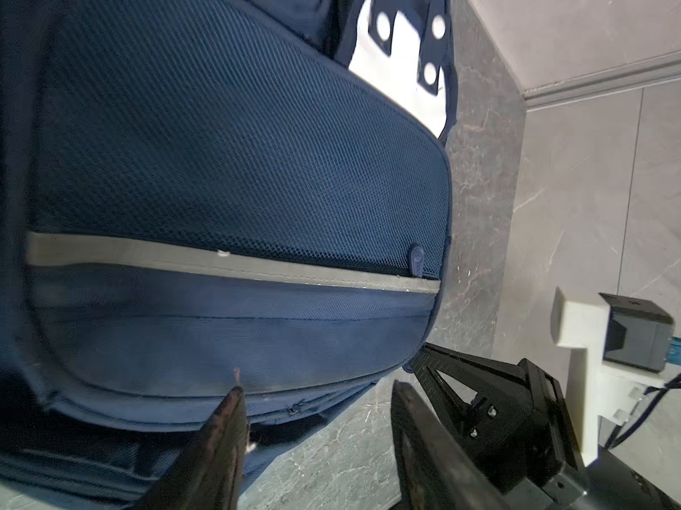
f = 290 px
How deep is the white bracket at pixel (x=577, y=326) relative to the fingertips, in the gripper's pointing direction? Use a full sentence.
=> In the gripper's forward direction, the gap from the tips to the white bracket at pixel (x=577, y=326) measures 62 mm.
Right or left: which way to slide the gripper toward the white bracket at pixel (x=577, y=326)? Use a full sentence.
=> Relative to my fingers, the white bracket at pixel (x=577, y=326) is on my right.
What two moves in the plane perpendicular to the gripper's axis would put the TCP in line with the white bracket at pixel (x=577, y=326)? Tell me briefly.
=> Go 147 mm to the right and 24 mm down.
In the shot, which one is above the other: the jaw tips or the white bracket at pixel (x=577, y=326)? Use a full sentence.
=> In the shot, the white bracket at pixel (x=577, y=326) is above the jaw tips.
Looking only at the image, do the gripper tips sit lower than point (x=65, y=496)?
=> No.
